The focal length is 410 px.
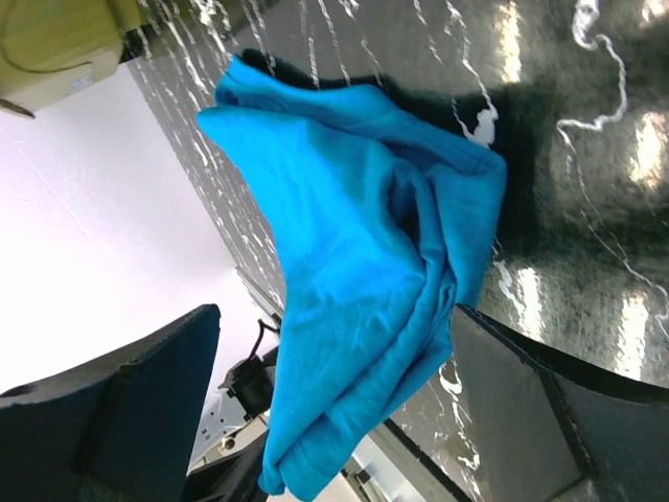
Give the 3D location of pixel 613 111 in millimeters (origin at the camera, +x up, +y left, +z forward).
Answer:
(34, -66, 97)

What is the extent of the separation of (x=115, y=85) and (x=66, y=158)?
0.152m

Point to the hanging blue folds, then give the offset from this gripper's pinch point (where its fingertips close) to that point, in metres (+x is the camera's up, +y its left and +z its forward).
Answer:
(355, 272), offset (0.012, -0.009, 0.027)

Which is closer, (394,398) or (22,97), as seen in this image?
(394,398)

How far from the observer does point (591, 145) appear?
0.106 meters

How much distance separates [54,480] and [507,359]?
0.093 m

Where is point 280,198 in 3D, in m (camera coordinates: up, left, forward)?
(0.033, 0.033, 0.236)

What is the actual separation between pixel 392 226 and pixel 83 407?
4.38 inches

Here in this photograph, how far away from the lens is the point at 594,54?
0.094 meters

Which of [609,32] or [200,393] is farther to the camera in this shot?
[200,393]

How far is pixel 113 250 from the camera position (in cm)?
78.8

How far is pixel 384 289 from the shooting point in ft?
0.540

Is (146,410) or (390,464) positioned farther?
(390,464)

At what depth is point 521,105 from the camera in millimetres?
116

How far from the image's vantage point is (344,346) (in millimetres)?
178

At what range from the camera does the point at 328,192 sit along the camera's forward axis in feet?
0.573

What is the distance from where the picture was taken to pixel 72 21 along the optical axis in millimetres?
377
